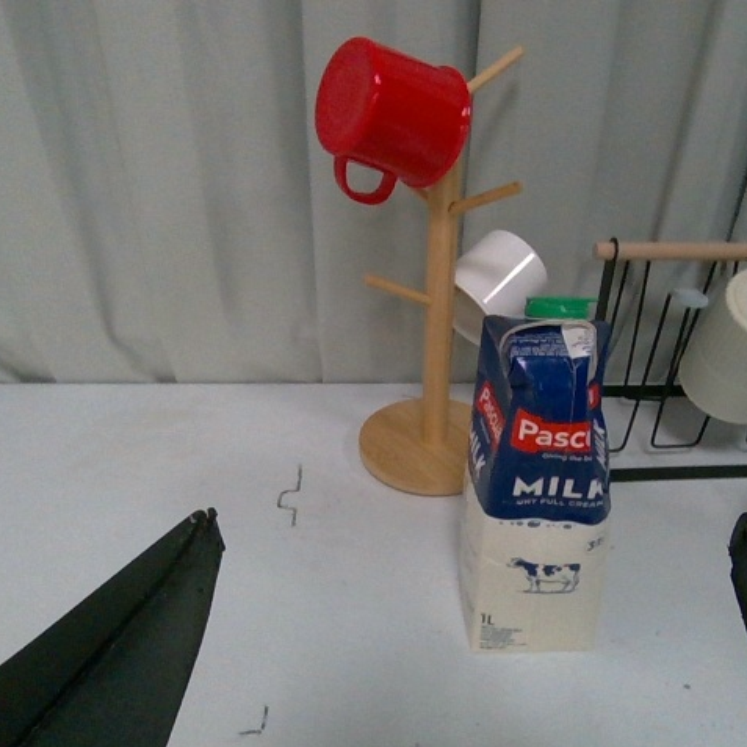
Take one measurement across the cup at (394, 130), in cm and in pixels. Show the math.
True size ≈ 9.0 cm
Edges: (316, 104), (460, 153)
Apparent size = sqrt((460 - 316)^2 + (153 - 104)^2) = 152 px
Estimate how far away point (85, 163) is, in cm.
48.0
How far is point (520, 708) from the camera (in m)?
0.34
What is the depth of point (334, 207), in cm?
49.4
